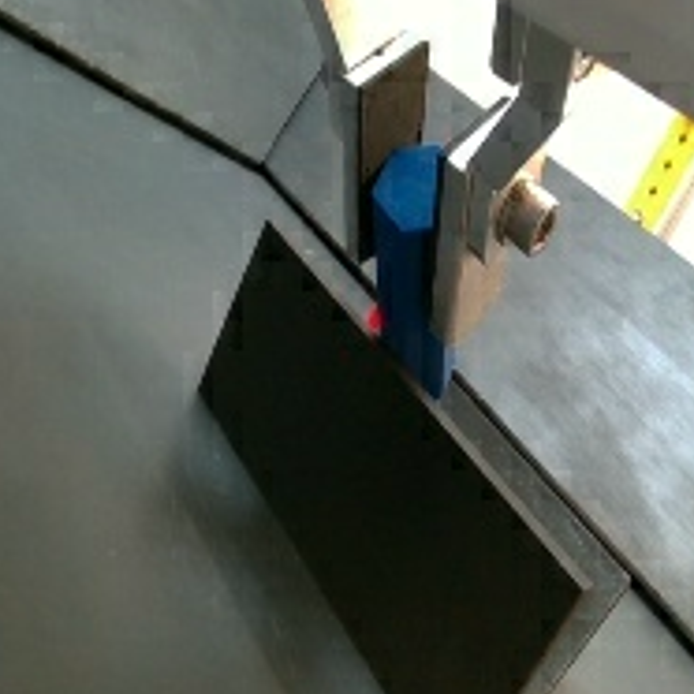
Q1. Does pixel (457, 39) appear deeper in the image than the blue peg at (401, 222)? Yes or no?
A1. yes

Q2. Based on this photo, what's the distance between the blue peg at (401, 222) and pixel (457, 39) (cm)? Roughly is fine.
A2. 57 cm

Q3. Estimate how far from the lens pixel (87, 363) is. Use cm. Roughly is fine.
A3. 17 cm

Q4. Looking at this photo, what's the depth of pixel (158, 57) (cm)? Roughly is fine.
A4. 44 cm

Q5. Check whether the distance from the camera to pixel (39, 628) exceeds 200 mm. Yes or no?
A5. no

